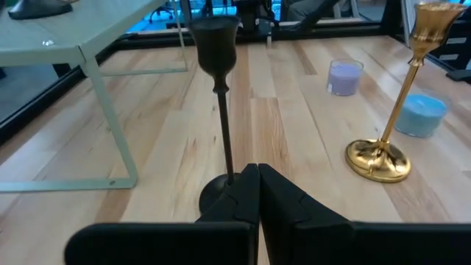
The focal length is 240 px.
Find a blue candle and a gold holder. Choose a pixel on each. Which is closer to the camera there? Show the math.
Blue candle: at (424, 110), depth ≈ 28.5 cm
Gold holder: at (377, 160), depth ≈ 25.5 cm
Depths: 25.5 < 28.5
Closer to the camera: gold holder
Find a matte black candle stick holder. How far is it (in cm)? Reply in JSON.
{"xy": [213, 29], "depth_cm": 12.4}
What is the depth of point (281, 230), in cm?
6.9
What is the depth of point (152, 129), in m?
0.350
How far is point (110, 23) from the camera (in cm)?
23.1
